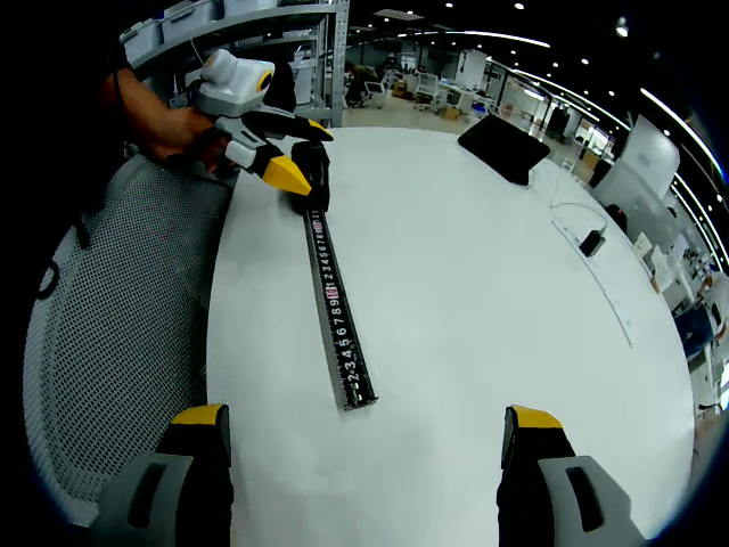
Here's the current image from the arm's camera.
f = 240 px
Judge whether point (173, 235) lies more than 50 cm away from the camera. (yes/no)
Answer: no
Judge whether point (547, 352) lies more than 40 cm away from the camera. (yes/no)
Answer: no
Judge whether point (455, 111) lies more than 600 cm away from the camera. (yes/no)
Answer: no
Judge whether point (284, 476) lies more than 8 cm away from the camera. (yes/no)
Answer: yes
